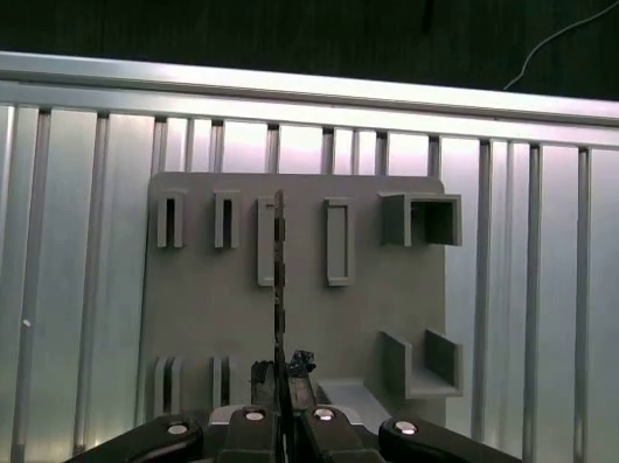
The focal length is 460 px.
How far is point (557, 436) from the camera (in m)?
0.333
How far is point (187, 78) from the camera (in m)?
0.323
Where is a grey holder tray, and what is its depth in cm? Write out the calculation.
Position in the image: (366, 236)
Edges: (144, 294), (443, 300)
Apparent size = sqrt((443 - 144)**2 + (300 - 294)**2) = 299 px
Actual size ~ 20.8 cm
Distance from the camera = focal length * actual size / apparent size = 460 * 20.8 / 299 = 32.0 cm
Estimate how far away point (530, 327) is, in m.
0.336
